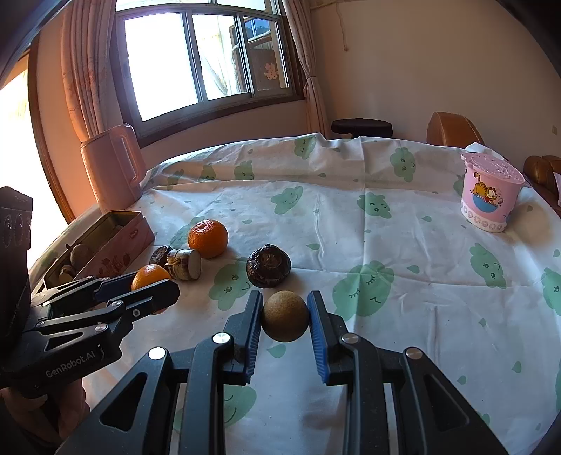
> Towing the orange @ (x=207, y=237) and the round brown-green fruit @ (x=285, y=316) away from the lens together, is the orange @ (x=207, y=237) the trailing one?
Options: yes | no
no
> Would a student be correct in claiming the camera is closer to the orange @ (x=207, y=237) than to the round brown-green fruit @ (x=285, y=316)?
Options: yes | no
no
